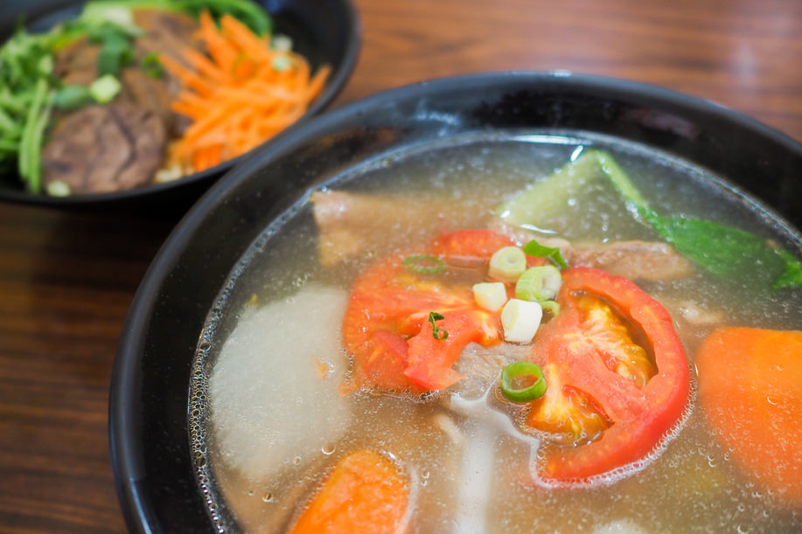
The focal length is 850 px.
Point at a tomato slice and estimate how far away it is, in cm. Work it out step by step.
Position in the image: (606, 377)
Edge pixels: (592, 477), (621, 278)
Size in the image = √((621 - 592)² + (477 - 278)²) = 201 px
Physical size ≈ 4.9 cm
Distance from the camera = focal length × physical size / size in the image = 850 × 4.9 / 201 = 20.7 cm
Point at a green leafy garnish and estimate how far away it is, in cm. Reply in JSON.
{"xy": [673, 230], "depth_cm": 24.8}
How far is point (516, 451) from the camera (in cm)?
20.5
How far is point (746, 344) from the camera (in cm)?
21.9
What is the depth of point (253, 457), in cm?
20.6
